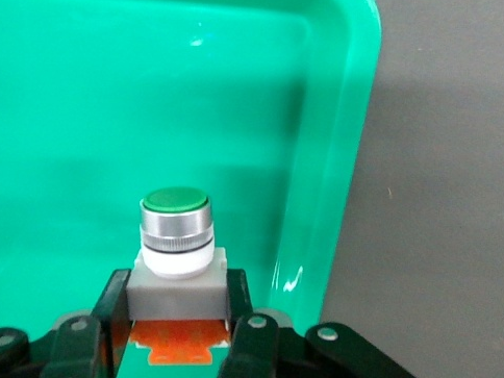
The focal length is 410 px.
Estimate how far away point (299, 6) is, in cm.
19.7
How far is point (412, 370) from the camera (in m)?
0.288
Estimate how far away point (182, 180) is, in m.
0.243
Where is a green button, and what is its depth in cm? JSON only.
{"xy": [171, 200], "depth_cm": 15.0}
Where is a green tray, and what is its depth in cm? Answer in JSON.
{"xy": [59, 75], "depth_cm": 22.3}
